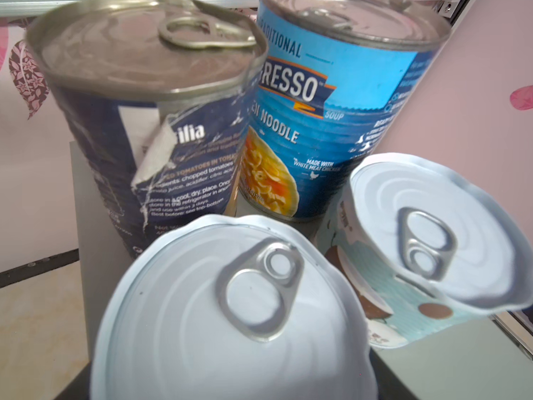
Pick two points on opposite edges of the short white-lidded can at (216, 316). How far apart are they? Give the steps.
Real span: about 7.5 cm
Edges: (103, 316), (363, 316)
Span in the image = 363 - 103 = 260 px
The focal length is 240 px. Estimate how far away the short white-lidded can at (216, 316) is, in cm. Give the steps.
Depth = focal length * real span / span in the image = 240 * 7.5 / 260 = 6.9 cm
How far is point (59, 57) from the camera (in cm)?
6.5
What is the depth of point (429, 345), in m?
0.130
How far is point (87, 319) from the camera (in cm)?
12.2
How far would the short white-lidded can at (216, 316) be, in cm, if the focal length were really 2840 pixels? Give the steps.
Depth = focal length * real span / span in the image = 2840 * 7.5 / 260 = 81.9 cm
